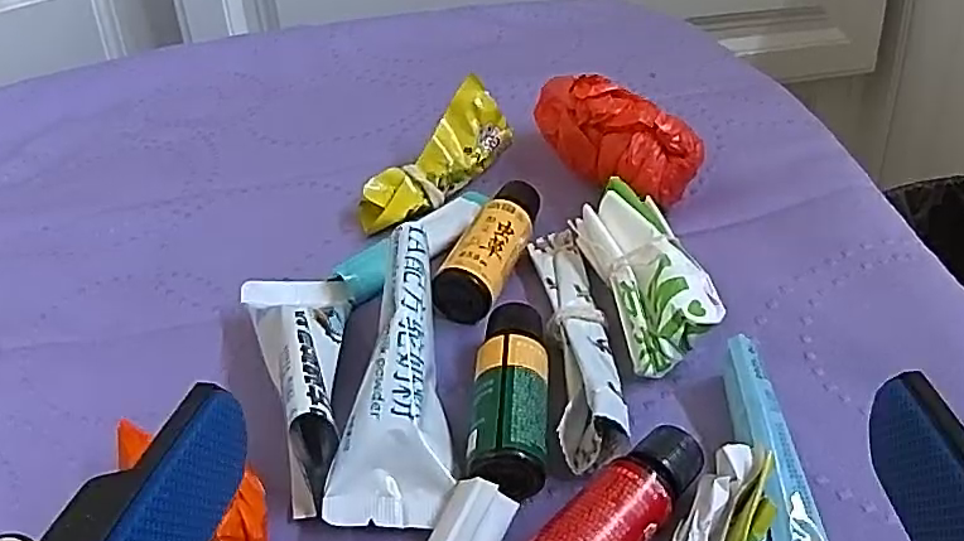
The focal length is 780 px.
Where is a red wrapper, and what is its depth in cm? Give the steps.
Position in the image: (597, 122)
Opposite edges: (593, 182), (638, 95)
Size in pixels = √((638 − 593)² + (182 − 95)²) = 98 px
Real size ≈ 4.0 cm
Distance from the camera = focal length × real size / size in pixels = 780 × 4.0 / 98 = 31.8 cm
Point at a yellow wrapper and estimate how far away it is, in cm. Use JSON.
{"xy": [471, 134], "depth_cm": 34.9}
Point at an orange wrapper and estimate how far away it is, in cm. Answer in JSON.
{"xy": [240, 539], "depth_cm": 17.3}
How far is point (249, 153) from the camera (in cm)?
38.2
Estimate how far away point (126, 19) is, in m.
0.676
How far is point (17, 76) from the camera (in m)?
0.668
